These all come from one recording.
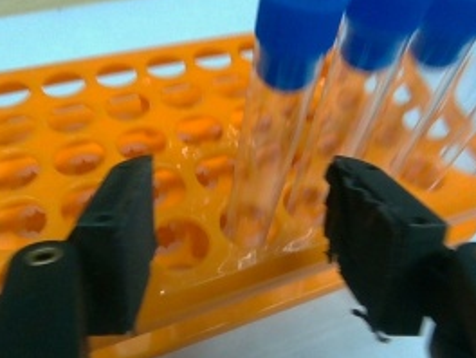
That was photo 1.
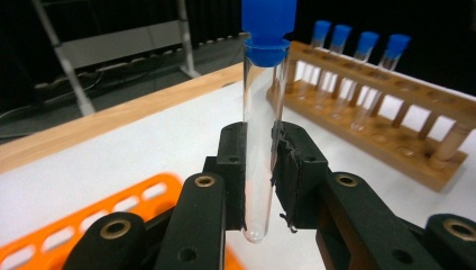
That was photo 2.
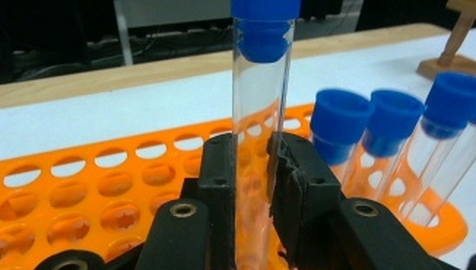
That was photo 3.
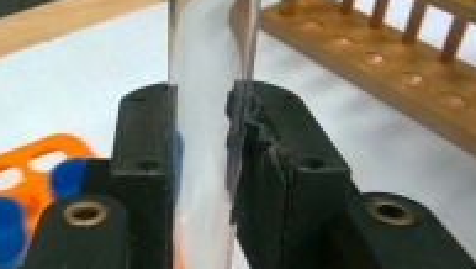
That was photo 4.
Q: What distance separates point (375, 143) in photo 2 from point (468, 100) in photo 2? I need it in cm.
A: 9.0 cm
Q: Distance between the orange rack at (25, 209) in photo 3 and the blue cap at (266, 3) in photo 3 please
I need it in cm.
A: 15.5 cm
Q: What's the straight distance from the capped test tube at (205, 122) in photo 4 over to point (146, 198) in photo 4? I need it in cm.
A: 1.4 cm
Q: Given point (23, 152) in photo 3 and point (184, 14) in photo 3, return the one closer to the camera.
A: point (23, 152) in photo 3
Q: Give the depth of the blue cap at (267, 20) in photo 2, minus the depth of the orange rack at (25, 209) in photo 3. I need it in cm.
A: -9.3 cm
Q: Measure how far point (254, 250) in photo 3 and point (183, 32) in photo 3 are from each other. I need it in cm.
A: 222.5 cm
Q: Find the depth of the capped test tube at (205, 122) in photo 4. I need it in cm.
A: 7.8 cm
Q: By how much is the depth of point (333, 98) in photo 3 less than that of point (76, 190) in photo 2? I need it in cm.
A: 15.7 cm
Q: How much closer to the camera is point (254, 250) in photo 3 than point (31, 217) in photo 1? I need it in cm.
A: 3.2 cm
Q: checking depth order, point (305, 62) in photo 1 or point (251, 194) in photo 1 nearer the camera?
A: point (305, 62) in photo 1
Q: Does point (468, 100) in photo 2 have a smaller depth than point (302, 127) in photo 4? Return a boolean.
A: false
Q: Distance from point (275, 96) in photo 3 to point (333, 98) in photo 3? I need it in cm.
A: 3.2 cm
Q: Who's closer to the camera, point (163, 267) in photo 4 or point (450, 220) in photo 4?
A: point (163, 267) in photo 4
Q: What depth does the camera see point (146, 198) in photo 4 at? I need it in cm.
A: 7.7 cm
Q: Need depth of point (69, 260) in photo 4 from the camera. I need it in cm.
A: 6.0 cm
